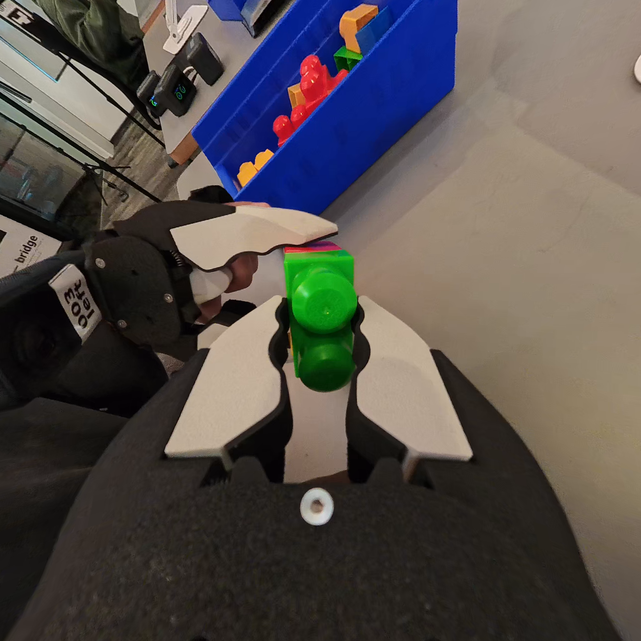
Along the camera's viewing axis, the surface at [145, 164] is 303.5 cm out.
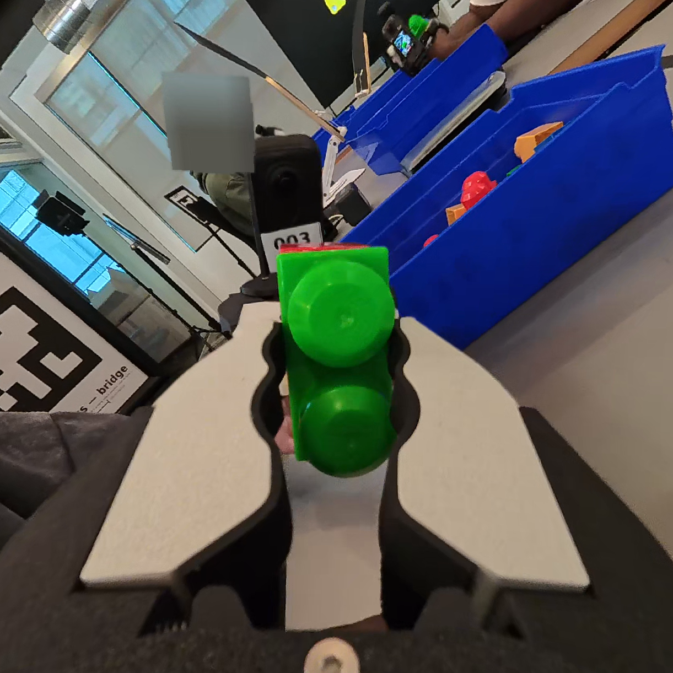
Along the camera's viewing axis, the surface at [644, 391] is 25.0 cm out.
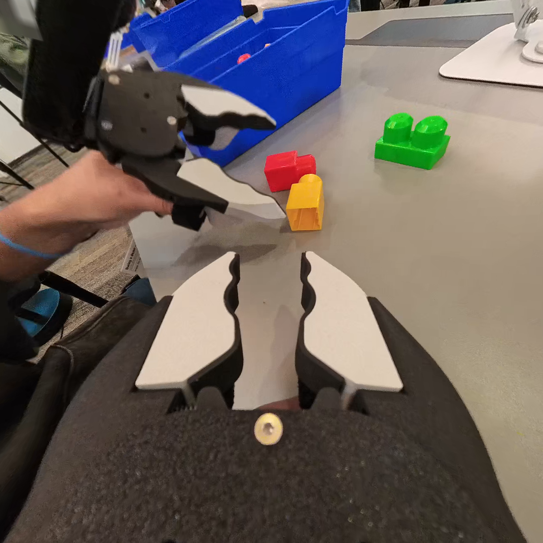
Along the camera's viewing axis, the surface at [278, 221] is 26.0 cm out.
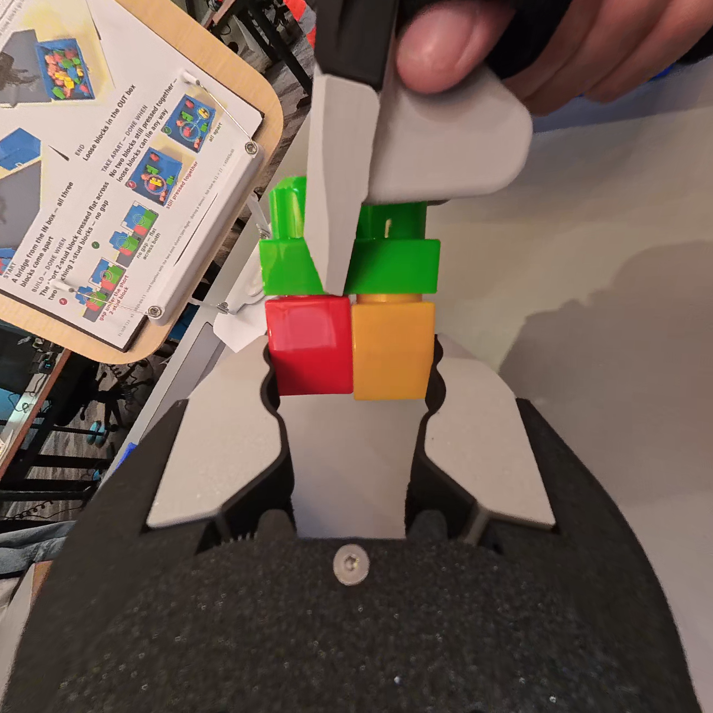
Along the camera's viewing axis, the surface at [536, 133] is 25.9 cm out.
